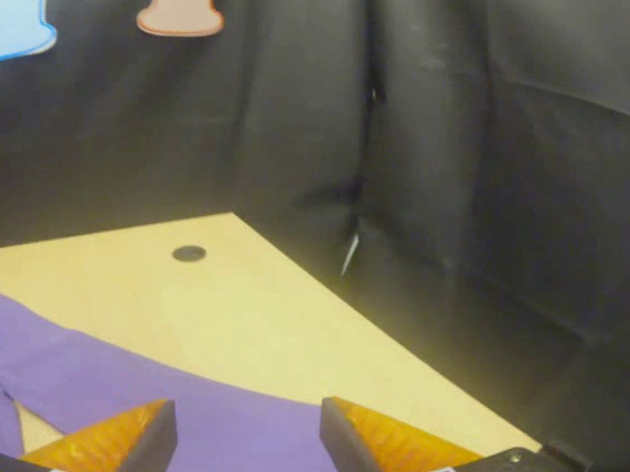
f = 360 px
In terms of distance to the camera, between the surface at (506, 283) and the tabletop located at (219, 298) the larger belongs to the surface at (506, 283).
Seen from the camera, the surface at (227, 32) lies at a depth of 0.530 m.
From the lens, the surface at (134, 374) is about 0.274 m away.
